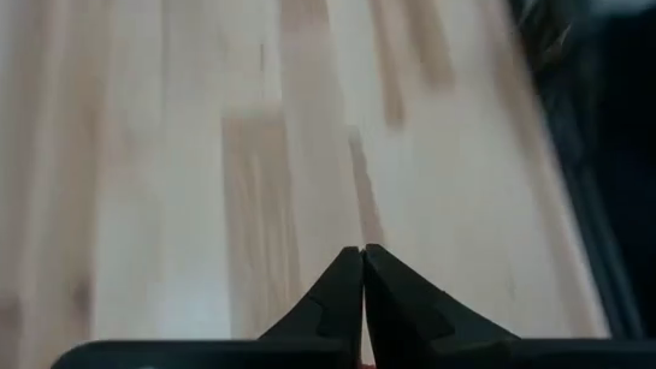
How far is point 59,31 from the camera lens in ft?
1.017

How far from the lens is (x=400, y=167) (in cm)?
27.2

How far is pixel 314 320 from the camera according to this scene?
2.50 inches

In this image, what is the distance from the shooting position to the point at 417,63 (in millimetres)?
300

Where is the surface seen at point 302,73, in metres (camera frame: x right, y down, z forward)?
(-0.019, -0.084, 0.297)

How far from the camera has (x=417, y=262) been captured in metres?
0.250

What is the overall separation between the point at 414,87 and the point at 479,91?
0.048 meters

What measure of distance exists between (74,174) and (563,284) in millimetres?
336

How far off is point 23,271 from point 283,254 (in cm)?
16.9

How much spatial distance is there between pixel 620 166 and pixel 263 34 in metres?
0.279

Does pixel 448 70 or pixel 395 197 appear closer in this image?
pixel 395 197

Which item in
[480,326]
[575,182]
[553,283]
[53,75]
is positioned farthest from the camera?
[53,75]

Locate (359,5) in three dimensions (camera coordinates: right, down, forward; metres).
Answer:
(0.025, -0.145, 0.318)

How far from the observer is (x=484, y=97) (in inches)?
11.40

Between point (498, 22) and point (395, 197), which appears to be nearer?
point (395, 197)

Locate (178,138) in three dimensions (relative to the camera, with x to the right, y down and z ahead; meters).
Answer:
(-0.107, -0.033, 0.279)

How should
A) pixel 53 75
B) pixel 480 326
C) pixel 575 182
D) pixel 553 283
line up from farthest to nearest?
1. pixel 53 75
2. pixel 575 182
3. pixel 553 283
4. pixel 480 326

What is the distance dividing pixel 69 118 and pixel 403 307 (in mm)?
305

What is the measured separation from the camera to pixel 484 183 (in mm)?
268

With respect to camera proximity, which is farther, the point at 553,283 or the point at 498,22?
the point at 498,22

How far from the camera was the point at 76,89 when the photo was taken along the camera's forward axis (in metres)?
0.292

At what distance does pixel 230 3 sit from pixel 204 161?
0.141 metres

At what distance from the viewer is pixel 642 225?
258 mm
